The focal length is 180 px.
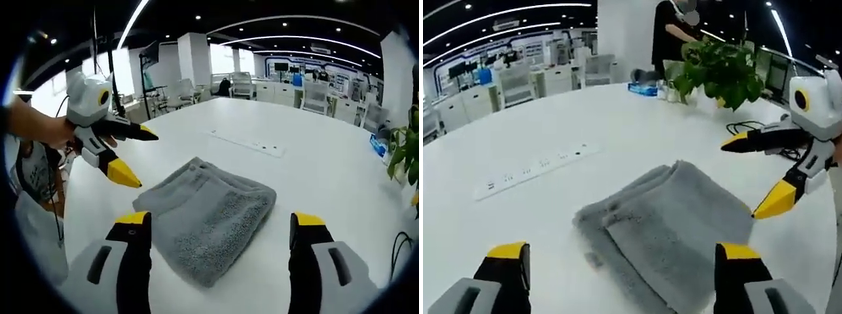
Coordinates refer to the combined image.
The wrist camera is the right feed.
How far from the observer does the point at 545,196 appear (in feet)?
0.880

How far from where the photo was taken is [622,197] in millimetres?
235

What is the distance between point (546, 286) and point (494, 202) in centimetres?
18.8

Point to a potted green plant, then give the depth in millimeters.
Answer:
(720, 65), 482 millimeters

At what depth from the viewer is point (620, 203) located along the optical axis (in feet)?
0.738

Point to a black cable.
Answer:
[750, 125]

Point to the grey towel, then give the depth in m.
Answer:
(663, 228), 0.200 m

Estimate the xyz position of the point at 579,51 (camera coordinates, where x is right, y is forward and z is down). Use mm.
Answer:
(-919, 2678, -1885)

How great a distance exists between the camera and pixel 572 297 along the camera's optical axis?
0.143m

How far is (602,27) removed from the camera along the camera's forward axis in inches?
119.26

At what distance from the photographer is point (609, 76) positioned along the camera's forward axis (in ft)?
8.540

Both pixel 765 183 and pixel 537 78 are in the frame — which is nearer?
pixel 765 183

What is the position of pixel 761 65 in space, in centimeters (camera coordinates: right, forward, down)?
(467.7, 457.0, -337.5)

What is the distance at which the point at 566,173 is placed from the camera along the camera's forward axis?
1.054 ft

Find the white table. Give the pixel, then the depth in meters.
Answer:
(492, 221), 0.208 meters

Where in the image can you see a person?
(671,31)

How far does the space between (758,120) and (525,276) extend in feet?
3.081

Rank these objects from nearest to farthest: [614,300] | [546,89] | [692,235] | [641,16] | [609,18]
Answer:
[614,300], [692,235], [546,89], [641,16], [609,18]

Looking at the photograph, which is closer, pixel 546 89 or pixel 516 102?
pixel 516 102

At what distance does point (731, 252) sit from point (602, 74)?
283.0cm

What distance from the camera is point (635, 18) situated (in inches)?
97.26

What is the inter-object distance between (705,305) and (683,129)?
1.496ft

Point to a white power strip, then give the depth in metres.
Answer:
(534, 169), 0.326 metres
